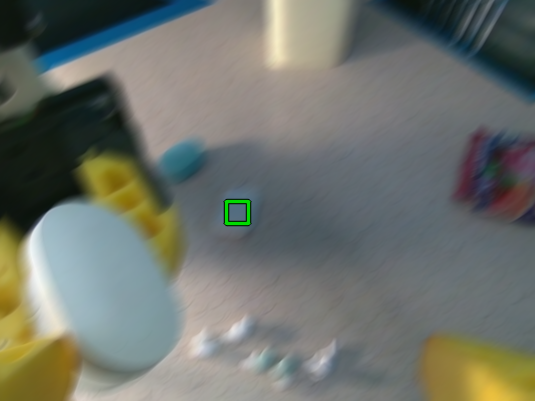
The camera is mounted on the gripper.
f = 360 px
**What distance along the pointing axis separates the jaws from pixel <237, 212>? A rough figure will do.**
Approximately 305 millimetres

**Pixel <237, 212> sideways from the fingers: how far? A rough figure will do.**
7 millimetres left

